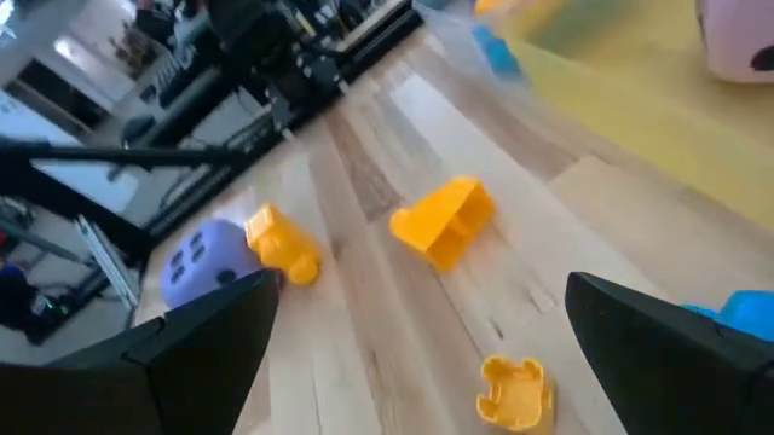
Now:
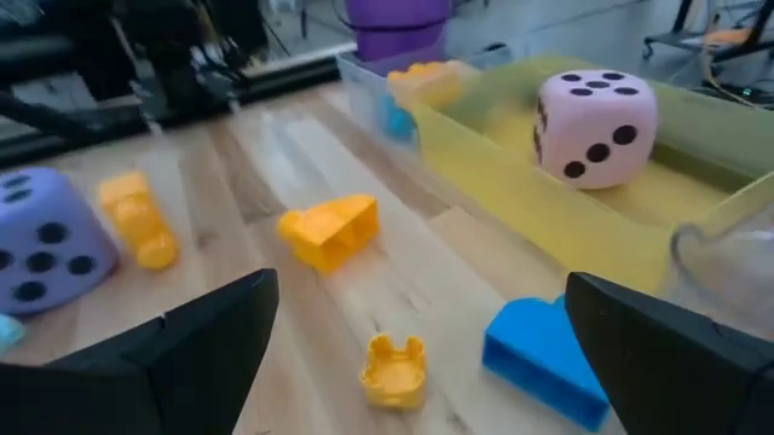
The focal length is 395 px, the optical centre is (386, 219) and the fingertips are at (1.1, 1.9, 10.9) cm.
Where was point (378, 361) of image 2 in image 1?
[498, 382]
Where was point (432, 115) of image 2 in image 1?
[525, 47]
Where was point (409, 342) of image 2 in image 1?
[526, 364]
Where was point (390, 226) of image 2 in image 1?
[506, 198]
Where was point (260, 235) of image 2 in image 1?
[381, 233]
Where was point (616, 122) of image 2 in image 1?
out of view
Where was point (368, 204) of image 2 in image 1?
[471, 188]
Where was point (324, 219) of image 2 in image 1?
[430, 215]
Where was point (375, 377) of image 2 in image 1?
[494, 406]
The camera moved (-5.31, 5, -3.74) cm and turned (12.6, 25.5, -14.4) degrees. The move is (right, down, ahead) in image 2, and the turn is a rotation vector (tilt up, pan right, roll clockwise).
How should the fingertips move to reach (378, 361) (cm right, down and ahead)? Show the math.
Match in image 1: (498, 382)
Lens distortion: small
Without the rotation = (498, 382) rotated by (-12.6, -25.5, 14.4) degrees = (261, 499)
Disparity in y = 499 - 361 = 138 px
Pixels from centre = 499 - 219 = 280 px
Depth = (focal length * move down - pixels from centre * move ahead) / disparity = (395 * 5 - 280 * (-3.74)) / 138 = (1975 - (-1047.2)) / 138 = 3022.2 / 138 = 21.9 cm
Right of the camera = (x - centre x) * depth / focal length = (378 - 386) * 21.9 / 395 = -0.4 cm
Down from the camera = (y - centre y) * depth / focal length = (361 - 219) * 21.9 / 395 = 7.9 cm
From the fingertips = (right, down, depth) - fingertips = (-0.4, 7.9, 21.9) - (1.1, 1.9, 10.9) = (-1.5, 6.0, 11.0) cm
Would the fingertips close on that exact spot? no
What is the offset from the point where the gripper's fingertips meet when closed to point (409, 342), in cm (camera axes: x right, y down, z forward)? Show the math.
Match in image 1: (526, 364)
Lens distortion: small
Without the rotation = (526, 364) rotated by (-12.6, -25.5, 14.4) degrees = (296, 477)
Disparity in y = 477 - 342 = 135 px
Pixels from centre = 477 - 219 = 258 px
Depth = (focal length * move down - pixels from centre * move ahead) / disparity = (395 * 5 - 258 * (-3.74)) / 135 = (1975 - (-964.92)) / 135 = 2939.92 / 135 = 21.8 cm
Right of the camera = (x - centre x) * depth / focal length = (409 - 386) * 21.8 / 395 = 1.3 cm
Down from the camera = (y - centre y) * depth / focal length = (342 - 219) * 21.8 / 395 = 6.8 cm
From the fingertips = (right, down, depth) - fingertips = (1.3, 6.8, 21.8) - (1.1, 1.9, 10.9) = (0.2, 4.9, 10.9) cm
Would the fingertips close on that exact spot? no
